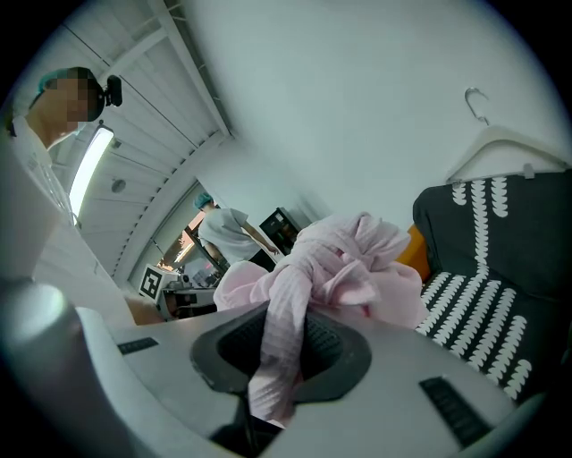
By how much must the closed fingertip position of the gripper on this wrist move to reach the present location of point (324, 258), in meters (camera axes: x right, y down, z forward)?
(0.038, -0.029, 0.001)

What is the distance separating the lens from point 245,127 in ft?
4.16

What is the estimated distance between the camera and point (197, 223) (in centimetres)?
198.9

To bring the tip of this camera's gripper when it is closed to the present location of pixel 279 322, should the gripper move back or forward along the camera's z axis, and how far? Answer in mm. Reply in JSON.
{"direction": "back", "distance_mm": 23}

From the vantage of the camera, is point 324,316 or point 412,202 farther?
point 412,202

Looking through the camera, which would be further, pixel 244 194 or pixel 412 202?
pixel 244 194

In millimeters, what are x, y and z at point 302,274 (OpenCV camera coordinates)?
(12, 34, 102)

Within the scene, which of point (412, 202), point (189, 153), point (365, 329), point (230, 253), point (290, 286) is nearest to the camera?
point (365, 329)

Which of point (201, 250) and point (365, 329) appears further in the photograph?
point (201, 250)

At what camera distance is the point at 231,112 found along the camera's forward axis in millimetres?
1203

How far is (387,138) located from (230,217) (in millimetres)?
1093

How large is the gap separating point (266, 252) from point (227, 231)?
0.38 meters

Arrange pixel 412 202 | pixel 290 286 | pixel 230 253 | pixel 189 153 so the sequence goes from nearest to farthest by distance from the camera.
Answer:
pixel 290 286
pixel 412 202
pixel 230 253
pixel 189 153

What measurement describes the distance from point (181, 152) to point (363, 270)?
2.49 metres

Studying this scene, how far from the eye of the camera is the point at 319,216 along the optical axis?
1.66 metres

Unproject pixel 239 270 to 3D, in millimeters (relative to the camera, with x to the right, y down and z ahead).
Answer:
(-49, 42, 132)

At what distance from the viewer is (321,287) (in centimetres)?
10.1

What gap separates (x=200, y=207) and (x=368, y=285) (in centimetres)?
125.7

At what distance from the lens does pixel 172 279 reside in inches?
9.23

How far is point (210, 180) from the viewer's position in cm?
180.5

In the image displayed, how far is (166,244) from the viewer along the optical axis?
1.93 meters

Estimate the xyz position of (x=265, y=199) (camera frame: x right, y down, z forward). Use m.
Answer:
(-0.311, -0.435, 1.892)

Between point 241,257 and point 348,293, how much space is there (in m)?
1.06

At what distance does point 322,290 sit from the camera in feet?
0.33

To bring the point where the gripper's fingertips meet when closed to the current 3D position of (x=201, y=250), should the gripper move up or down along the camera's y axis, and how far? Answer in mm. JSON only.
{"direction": "down", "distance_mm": 271}

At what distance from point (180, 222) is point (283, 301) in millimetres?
2590

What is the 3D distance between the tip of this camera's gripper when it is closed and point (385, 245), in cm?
10.8
